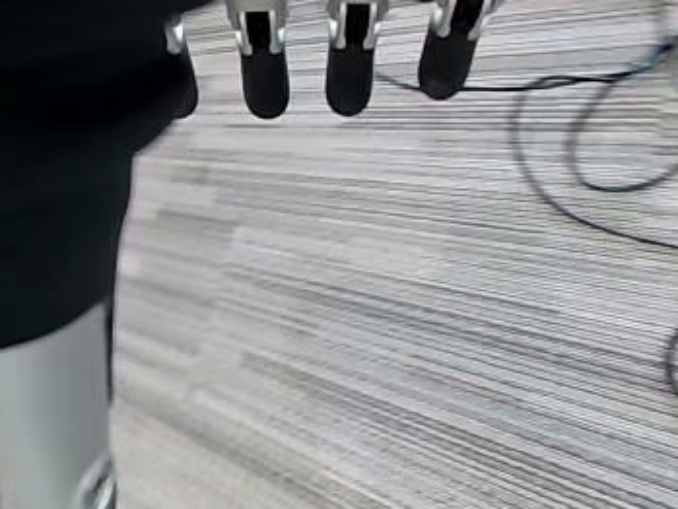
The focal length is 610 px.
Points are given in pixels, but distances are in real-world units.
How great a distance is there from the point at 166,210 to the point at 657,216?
69.1cm

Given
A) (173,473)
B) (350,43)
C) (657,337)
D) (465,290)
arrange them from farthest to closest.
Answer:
(173,473)
(465,290)
(657,337)
(350,43)

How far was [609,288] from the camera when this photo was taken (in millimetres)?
655

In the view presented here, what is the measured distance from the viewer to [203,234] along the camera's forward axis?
0.945 meters

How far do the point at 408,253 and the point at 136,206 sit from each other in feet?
1.717

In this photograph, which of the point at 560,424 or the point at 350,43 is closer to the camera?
the point at 350,43

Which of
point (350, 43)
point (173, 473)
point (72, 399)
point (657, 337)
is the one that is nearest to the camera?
point (72, 399)

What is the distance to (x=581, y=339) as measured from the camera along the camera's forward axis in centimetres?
65.4

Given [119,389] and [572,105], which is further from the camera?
[119,389]

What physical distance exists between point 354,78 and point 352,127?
68.5 cm

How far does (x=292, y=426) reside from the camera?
783 mm

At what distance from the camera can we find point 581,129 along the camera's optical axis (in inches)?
27.69

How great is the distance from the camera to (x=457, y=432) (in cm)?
68.6

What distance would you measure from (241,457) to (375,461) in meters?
0.190

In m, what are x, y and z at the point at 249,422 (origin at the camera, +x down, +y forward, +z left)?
(0.223, 0.814, 0.120)

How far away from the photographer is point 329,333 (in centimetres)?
79.1

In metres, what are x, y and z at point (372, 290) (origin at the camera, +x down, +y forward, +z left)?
(0.044, 0.779, -0.038)

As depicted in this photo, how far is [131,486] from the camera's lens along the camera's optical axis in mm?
885

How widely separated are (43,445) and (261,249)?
0.820 meters

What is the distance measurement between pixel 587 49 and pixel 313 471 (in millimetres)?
573

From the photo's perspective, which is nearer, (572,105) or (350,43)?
(350,43)

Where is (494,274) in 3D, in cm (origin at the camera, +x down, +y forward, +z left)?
(2.1, 71.0, -16.6)

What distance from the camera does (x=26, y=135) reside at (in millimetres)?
43
